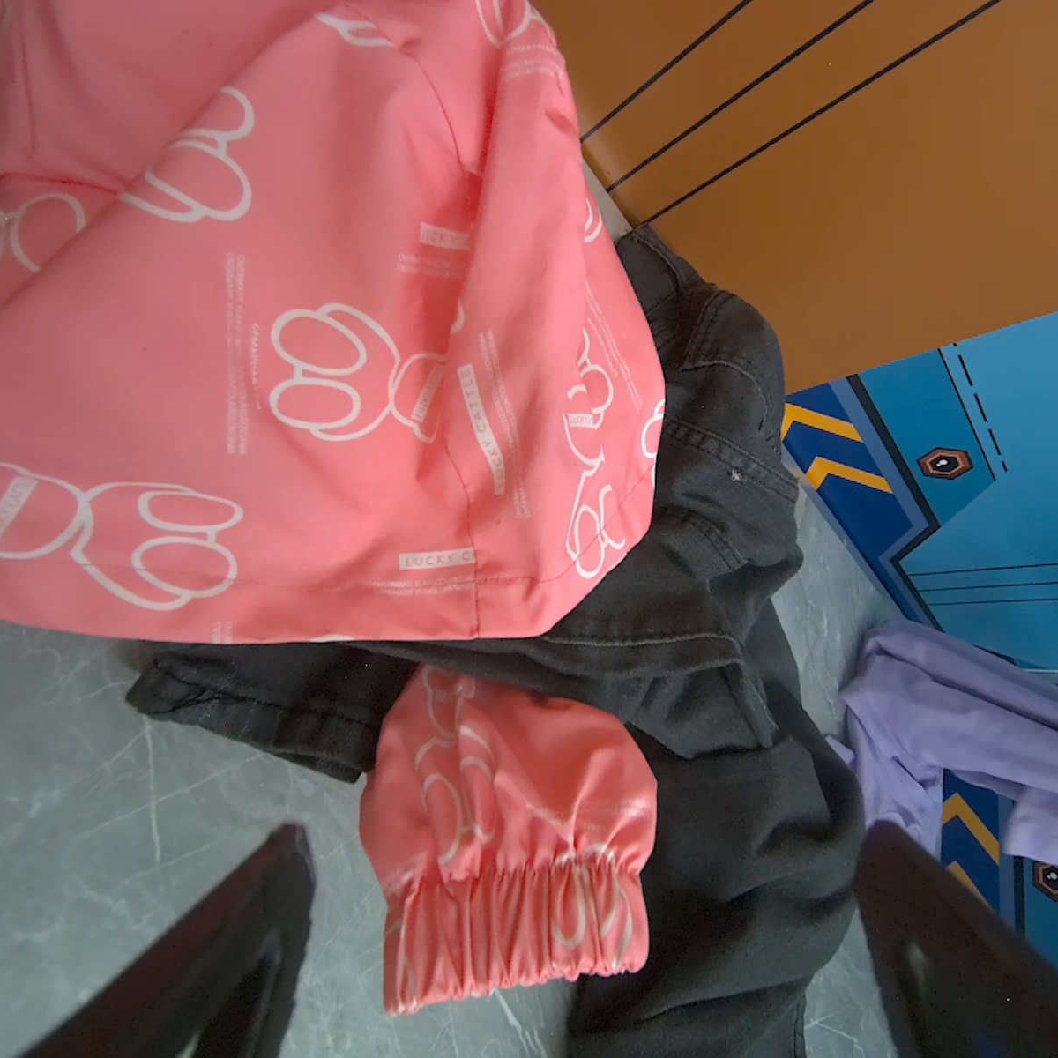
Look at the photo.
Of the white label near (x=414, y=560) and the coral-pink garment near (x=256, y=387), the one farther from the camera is the white label.
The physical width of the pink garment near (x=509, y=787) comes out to 0.094 metres.
